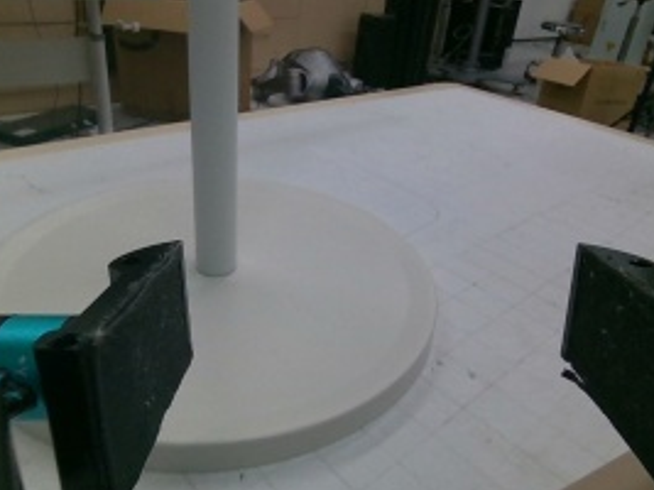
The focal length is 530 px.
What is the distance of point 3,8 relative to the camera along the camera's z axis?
2069 millimetres

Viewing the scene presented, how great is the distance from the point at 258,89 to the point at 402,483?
103.69 inches

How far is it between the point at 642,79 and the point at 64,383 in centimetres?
331.6

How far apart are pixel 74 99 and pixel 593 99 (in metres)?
2.48

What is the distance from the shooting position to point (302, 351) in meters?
0.21

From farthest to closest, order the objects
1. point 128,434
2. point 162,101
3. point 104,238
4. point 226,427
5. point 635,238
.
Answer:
point 162,101
point 635,238
point 104,238
point 226,427
point 128,434

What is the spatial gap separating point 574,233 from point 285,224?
7.59 inches

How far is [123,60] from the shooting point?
2300 mm

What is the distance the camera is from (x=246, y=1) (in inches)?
87.39

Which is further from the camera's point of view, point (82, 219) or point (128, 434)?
point (82, 219)

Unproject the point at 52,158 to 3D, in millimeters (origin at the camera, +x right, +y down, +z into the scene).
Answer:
(-195, -62, 376)

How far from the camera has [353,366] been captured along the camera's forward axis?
0.676ft

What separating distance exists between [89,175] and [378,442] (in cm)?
27.3

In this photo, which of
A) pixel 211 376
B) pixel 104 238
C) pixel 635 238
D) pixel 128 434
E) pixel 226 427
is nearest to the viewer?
pixel 128 434

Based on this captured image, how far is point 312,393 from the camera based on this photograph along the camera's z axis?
19.2 centimetres

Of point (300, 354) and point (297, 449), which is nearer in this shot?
point (297, 449)

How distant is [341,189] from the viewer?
37.6 cm

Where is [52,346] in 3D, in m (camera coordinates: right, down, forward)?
(-0.034, 0.013, 0.066)

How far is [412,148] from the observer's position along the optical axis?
467mm

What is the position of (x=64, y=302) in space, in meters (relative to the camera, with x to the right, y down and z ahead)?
(-0.110, 0.024, 0.223)

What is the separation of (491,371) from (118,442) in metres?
0.18

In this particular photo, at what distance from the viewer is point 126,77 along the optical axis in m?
2.34

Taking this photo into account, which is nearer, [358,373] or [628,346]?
[628,346]
